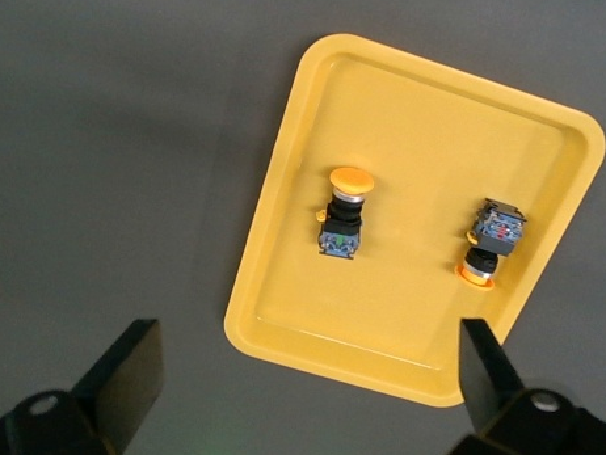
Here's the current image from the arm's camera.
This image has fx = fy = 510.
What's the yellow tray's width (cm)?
26 cm
